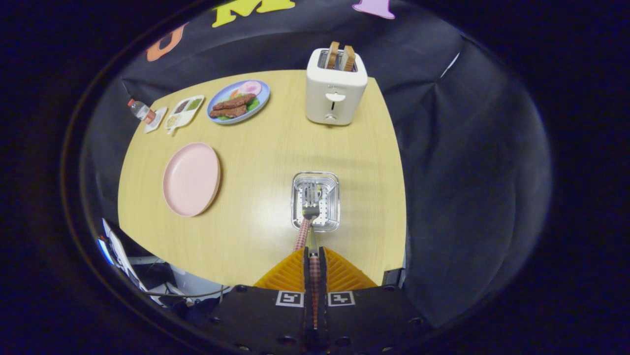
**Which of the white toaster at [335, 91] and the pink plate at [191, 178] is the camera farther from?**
the pink plate

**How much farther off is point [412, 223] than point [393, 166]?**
40.2 cm

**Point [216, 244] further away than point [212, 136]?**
no

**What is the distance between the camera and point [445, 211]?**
54.5 cm

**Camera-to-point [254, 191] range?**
33.5 cm

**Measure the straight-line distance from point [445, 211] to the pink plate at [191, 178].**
97.0 cm

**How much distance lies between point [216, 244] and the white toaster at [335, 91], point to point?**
46.5 cm

